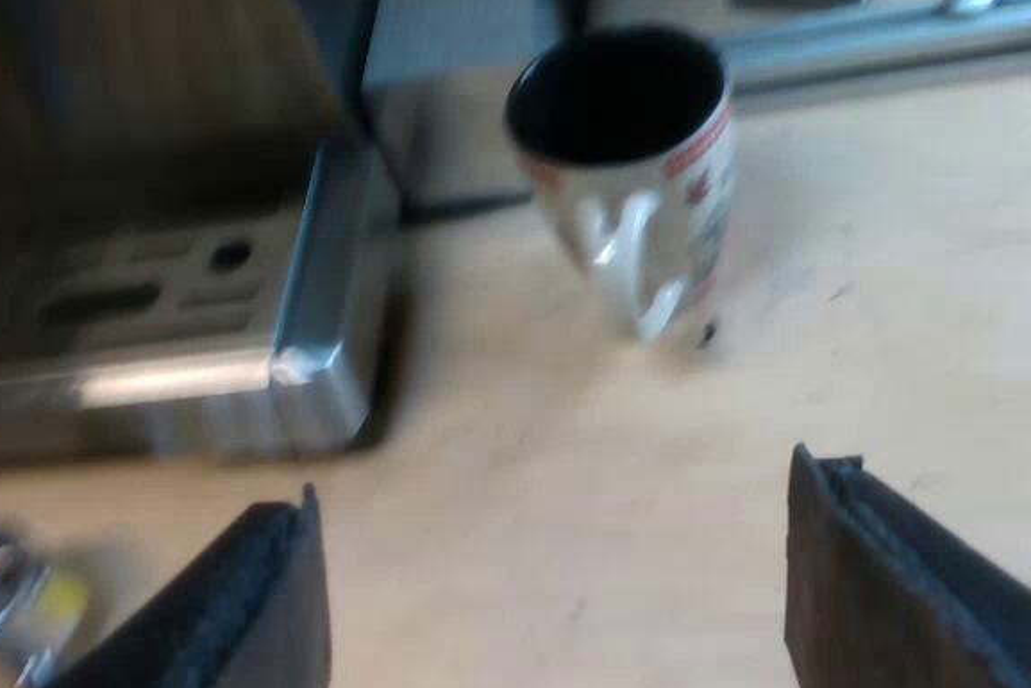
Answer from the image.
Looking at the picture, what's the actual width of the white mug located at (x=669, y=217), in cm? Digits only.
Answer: 7.5
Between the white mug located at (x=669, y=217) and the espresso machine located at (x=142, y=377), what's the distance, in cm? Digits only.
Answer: 21.1
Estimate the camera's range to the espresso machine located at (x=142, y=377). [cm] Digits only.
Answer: 42.5
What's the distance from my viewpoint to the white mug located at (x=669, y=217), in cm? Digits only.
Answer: 39.5
